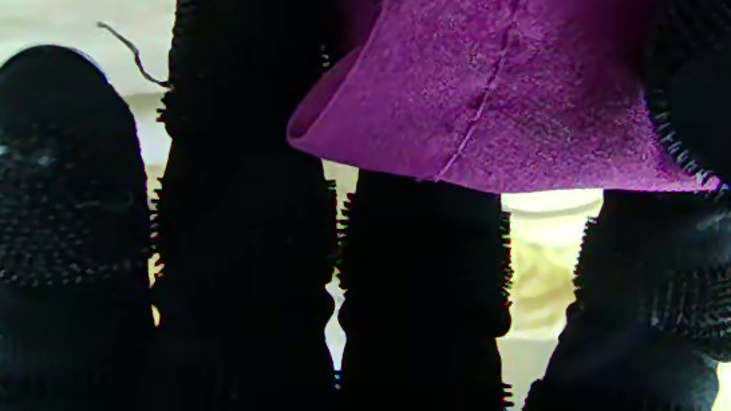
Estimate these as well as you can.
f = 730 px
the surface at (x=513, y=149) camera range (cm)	10.2
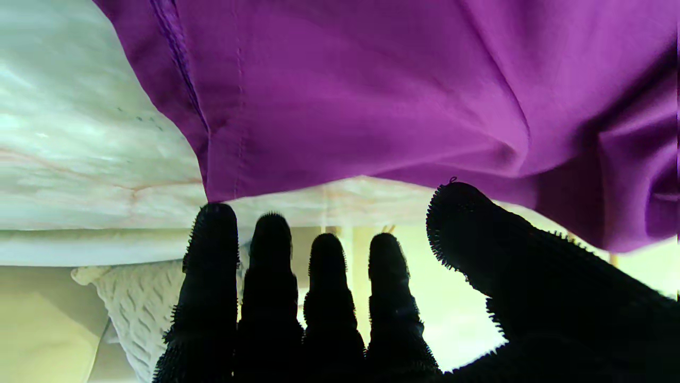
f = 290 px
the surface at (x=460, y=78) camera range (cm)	9.2
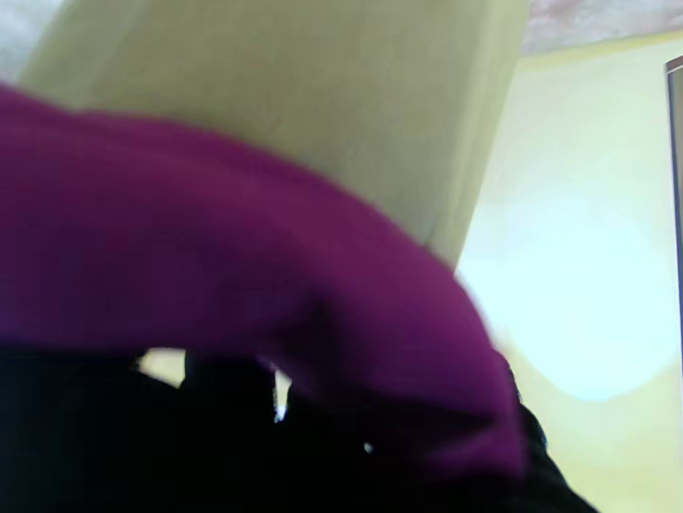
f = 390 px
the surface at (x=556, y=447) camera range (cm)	42.1
